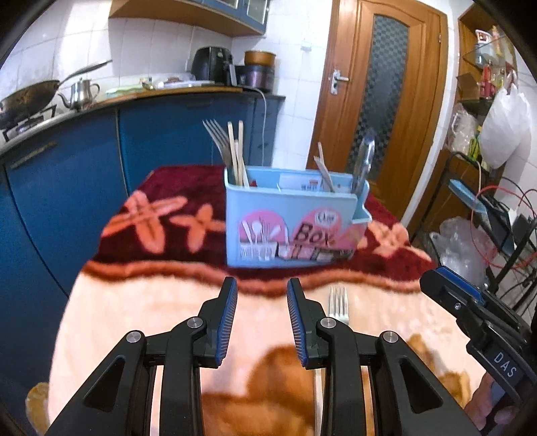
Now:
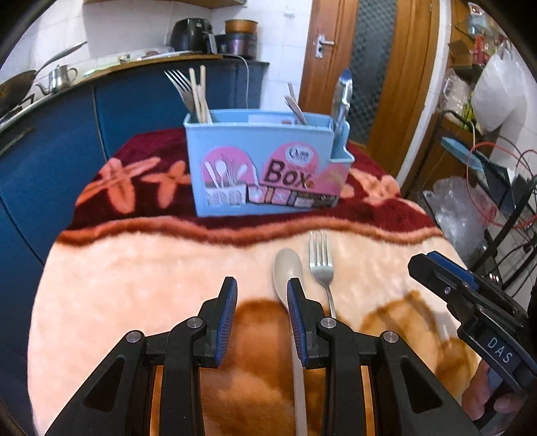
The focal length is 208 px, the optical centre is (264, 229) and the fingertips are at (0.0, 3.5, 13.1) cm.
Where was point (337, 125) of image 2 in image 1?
[358, 183]
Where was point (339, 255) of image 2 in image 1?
[353, 306]
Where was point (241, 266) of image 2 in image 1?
[271, 316]
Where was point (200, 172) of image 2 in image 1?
[236, 229]
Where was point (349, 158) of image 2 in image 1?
[367, 218]
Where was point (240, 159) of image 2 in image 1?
[275, 222]
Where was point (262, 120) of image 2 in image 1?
[292, 180]
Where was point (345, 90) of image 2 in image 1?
[367, 151]
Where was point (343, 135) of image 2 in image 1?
[363, 193]
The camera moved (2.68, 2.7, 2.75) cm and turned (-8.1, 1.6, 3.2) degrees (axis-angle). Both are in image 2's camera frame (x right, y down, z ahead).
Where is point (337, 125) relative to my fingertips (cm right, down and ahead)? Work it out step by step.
In image 1: (358, 183)
Lens distortion: too large to triangulate
Depth by eye ≈ 23.5 cm
Right of the camera ≈ 9.6 cm
Down from the camera ≈ -13.7 cm
From the fingertips = (right, down, depth) - fingertips = (9.6, -13.7, 23.5) - (0.0, 3.5, 13.1) = (9.6, -17.2, 10.4) cm
Would the fingertips close on that exact spot? no
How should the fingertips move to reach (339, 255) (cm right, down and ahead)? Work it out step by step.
In image 1: (353, 306)
Lens distortion: too large to triangulate
Depth by eye ≈ 20.7 cm
Right of the camera ≈ 7.9 cm
Down from the camera ≈ 2.7 cm
From the fingertips = (right, down, depth) - fingertips = (7.9, 2.7, 20.7) - (0.0, 3.5, 13.1) = (7.9, -0.8, 7.6) cm
Would the fingertips close on that exact spot? no
